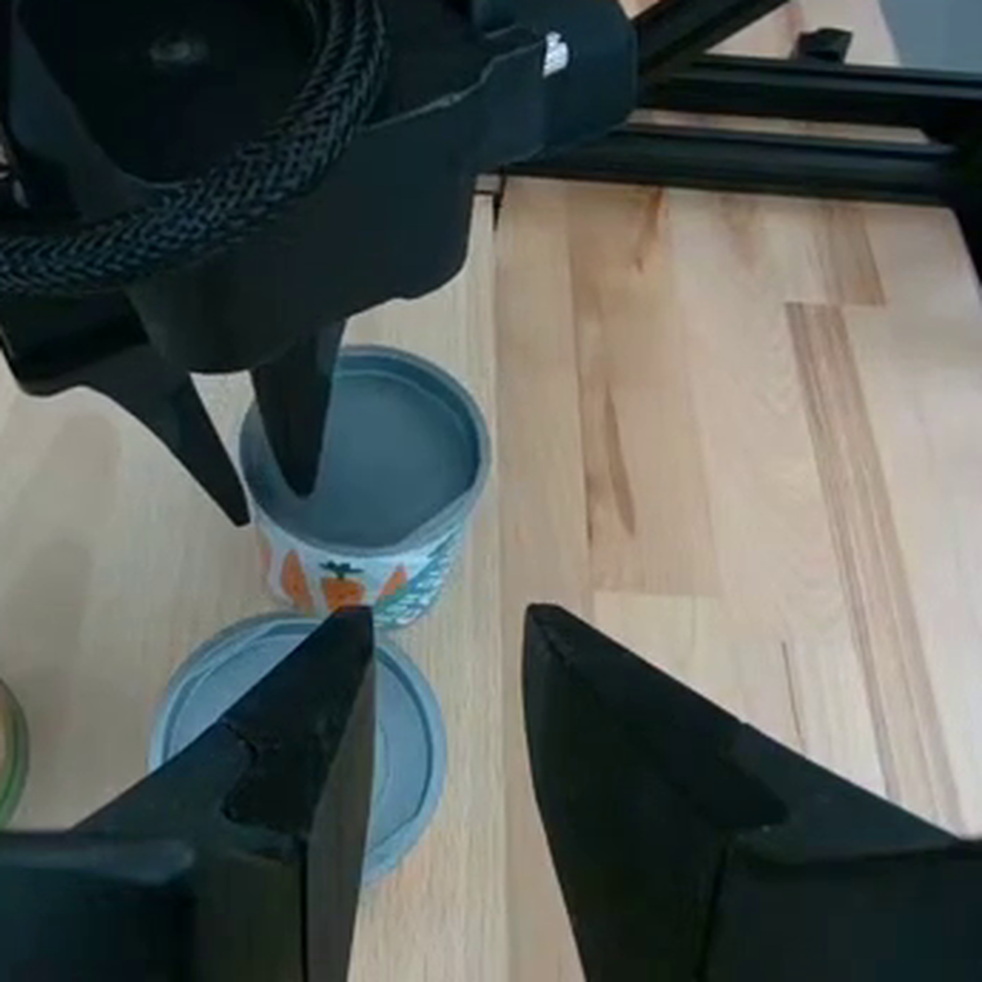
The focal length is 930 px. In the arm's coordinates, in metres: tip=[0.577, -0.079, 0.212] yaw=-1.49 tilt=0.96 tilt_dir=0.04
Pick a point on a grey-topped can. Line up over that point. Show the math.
Grey-topped can: at (399, 476)
Spot straight below the gripper: (356, 929)
Offset right in the picture ~ 0.006 m
Offset up in the picture ~ 0.093 m
Picture right, in the arm's axes = (cos(yaw), sin(yaw)) = (cos(-1.49), sin(-1.49)) = (0.081, -0.997)
Picture up, in the arm's axes = (-sin(yaw), cos(yaw)) = (0.997, 0.081)
Move = offset right * picture right + offset up * picture up = 0.006 * (0.081, -0.997) + 0.093 * (0.997, 0.081) = (0.093, 0.002) m
Target = tip + move = (0.577, -0.079) + (0.093, 0.002) = (0.670, -0.077) m
Distance to move = sqrt(0.093**2 + 0.002**2) = 0.093 m
Lined up already (within 0.02 m)? 0.093 >= 0.02, so no
